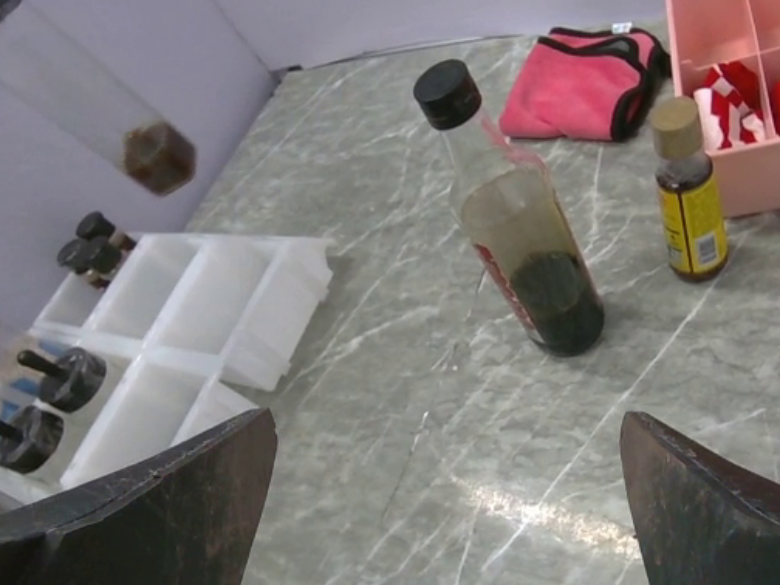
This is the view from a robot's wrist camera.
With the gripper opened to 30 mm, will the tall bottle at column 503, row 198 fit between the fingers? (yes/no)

no

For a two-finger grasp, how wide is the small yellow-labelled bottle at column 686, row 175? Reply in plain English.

About 37 mm.

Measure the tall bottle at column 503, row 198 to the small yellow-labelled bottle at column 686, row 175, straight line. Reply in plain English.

~129 mm

